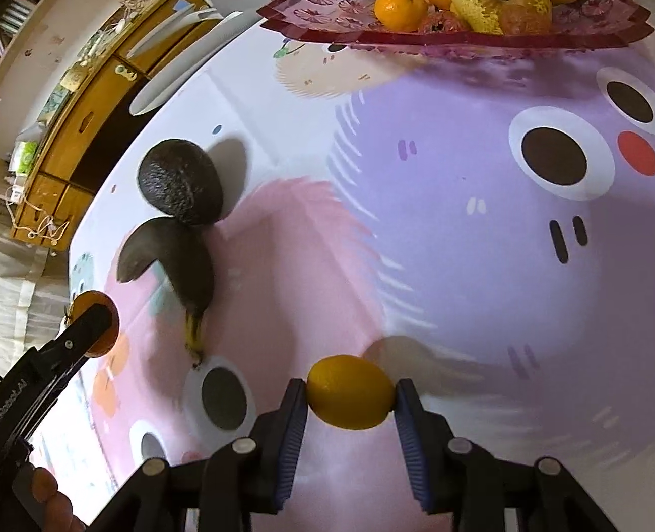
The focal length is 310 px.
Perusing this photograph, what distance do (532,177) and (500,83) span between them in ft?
0.247

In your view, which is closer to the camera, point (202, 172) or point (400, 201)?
point (400, 201)

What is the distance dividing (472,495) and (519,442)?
0.291ft

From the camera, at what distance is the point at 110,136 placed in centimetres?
108.7

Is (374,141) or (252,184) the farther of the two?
(252,184)

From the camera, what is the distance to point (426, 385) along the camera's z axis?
0.427 ft

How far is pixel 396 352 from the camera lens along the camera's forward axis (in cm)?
14.0

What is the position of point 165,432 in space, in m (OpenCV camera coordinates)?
(-0.132, 0.125, 0.193)

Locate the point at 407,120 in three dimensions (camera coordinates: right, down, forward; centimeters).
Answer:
(4.7, -9.1, 17.0)

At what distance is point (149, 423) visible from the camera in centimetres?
20.3

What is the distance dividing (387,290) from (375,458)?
0.280 ft

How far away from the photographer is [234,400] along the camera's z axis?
6.76 inches

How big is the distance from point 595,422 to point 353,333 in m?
0.134

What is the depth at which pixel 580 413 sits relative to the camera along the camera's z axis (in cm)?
9.4

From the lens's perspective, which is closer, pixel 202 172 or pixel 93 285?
pixel 202 172

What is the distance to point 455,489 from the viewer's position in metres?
0.052

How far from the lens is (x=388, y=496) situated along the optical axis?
0.121 m

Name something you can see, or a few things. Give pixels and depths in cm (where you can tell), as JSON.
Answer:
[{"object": "banana", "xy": [173, 262], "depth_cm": 18.5}, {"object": "mandarin", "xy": [109, 333], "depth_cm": 15.8}, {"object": "small yellow-orange citrus fruit", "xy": [351, 391], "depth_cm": 10.7}, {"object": "purple glass fruit plate", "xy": [329, 15]}, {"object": "avocado", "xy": [180, 187], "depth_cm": 18.4}]
